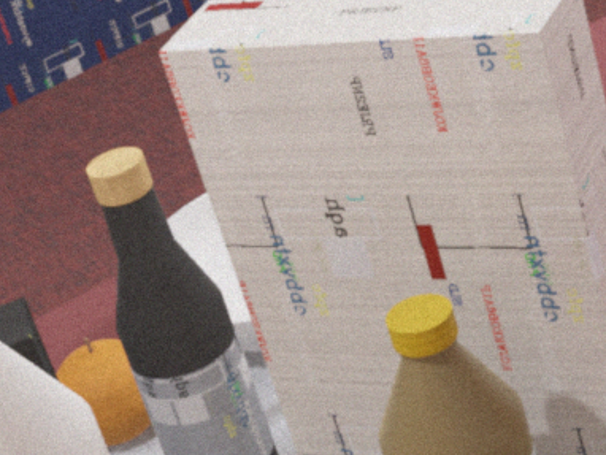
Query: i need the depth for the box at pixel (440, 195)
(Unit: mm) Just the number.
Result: 890
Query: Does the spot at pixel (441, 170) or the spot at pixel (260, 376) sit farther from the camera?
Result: spot at pixel (260, 376)
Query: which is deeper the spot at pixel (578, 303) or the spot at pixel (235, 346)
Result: spot at pixel (235, 346)
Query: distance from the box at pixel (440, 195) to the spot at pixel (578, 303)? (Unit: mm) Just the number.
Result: 80
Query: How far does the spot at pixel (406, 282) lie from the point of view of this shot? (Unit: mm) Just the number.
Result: 929
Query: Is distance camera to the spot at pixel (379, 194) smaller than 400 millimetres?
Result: No
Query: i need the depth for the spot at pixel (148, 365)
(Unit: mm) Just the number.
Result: 1023
